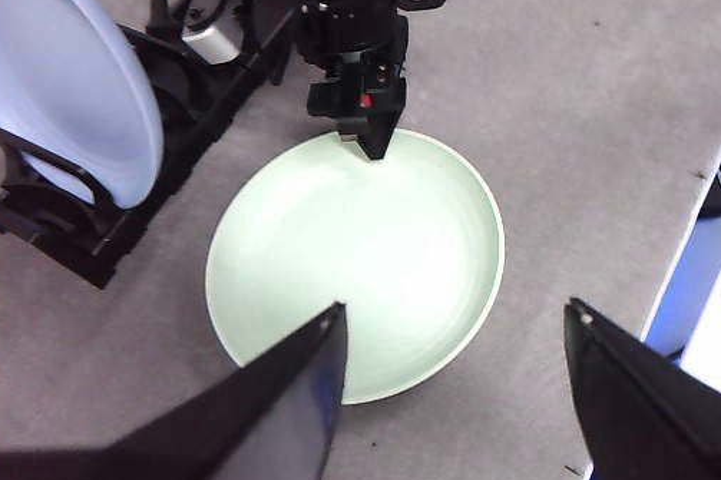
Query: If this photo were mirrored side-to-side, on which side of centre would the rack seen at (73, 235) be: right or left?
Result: right
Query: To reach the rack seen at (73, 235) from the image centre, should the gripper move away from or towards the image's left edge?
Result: towards
